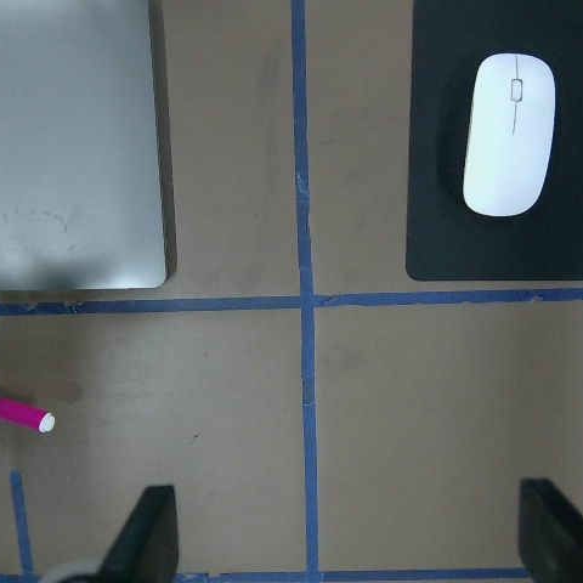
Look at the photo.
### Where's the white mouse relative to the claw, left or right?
I'd say right.

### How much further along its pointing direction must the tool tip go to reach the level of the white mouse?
0.249 m.

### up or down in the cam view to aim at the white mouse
Move up in the image.

